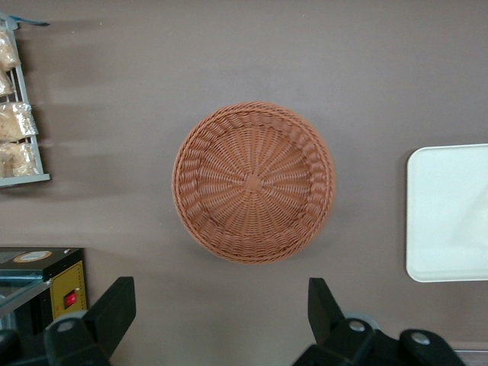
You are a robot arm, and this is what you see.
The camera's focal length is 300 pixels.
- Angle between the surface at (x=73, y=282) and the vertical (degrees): 0
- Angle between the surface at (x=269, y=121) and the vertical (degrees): 34
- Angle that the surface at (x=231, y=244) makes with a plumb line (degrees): 44
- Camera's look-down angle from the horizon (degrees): 82
